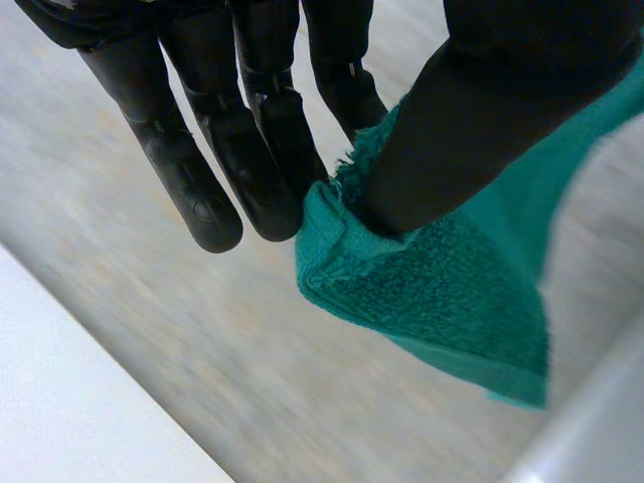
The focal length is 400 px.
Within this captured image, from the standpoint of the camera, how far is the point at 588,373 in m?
0.517

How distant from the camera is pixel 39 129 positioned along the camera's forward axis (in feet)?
2.111

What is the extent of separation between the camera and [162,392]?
1.885ft

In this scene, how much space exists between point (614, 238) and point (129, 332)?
2.309 feet

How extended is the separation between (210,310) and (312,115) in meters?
0.329

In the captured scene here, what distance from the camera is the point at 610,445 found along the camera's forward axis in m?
0.419

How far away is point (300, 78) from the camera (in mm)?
606

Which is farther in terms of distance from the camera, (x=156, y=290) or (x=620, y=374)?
(x=156, y=290)

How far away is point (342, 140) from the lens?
0.587 m

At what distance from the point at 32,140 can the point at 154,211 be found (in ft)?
0.824

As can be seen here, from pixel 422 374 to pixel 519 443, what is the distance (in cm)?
15.2

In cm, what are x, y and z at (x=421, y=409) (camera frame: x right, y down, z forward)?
(13.3, 22.3, 53.5)

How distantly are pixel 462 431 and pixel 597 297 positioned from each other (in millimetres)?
256

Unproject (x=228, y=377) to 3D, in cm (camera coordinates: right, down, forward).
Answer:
(-13.5, 19.2, 56.7)

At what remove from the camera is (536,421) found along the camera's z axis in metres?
0.517

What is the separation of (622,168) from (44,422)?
859 mm

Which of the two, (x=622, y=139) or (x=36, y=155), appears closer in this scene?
(x=622, y=139)

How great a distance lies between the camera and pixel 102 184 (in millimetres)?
621

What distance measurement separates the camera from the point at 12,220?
2.069ft

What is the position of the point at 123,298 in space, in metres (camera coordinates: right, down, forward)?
(-0.303, 0.081, 0.597)

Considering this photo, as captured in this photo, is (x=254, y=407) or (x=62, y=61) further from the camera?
(x=62, y=61)
